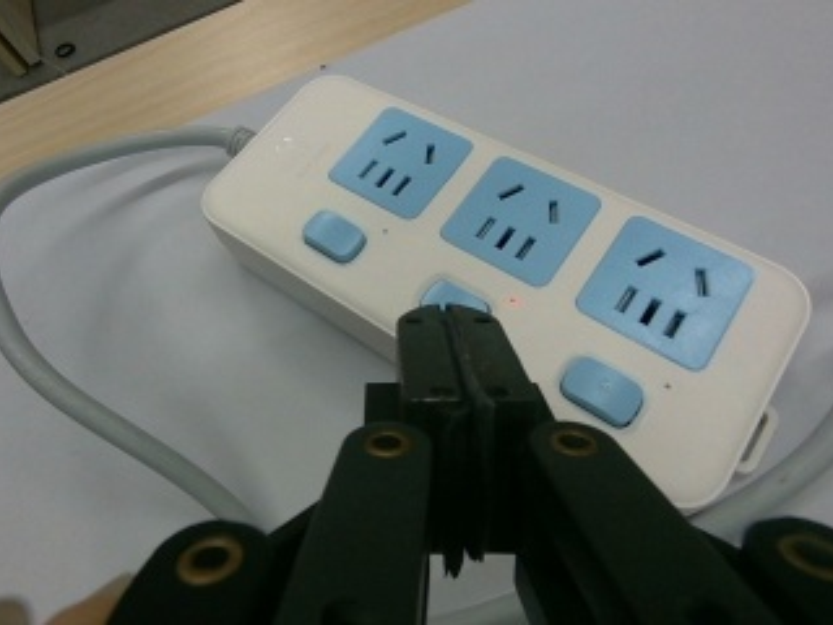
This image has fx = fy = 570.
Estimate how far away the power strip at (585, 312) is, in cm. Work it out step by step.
Actual span ≈ 16.1 cm
Edges: (253, 142), (765, 405)
Span in pixels = √((765 − 253)² + (405 − 142)²) = 576 px
Depth = focal length × actual span ÷ span in pixels = 570 × 16.1 ÷ 576 = 15.9 cm
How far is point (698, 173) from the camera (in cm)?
19.0
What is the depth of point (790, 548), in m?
0.057
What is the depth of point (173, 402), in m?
0.181
